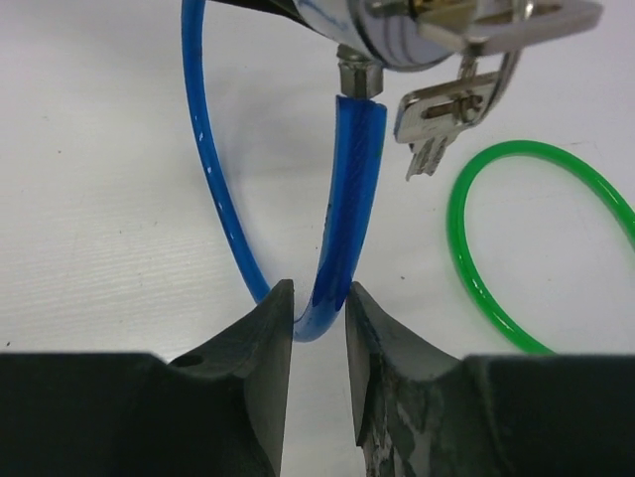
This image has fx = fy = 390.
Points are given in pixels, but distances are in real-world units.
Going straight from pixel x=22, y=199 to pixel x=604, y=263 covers 44.8 centimetres.
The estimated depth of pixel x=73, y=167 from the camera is 26.3 centimetres.
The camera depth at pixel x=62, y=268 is 24.4 centimetres.
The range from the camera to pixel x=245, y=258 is 26.1 centimetres.
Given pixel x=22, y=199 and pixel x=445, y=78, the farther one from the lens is pixel x=445, y=78.
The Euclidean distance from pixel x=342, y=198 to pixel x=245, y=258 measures 16.4 centimetres.
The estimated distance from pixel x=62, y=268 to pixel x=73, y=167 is 7.1 centimetres.
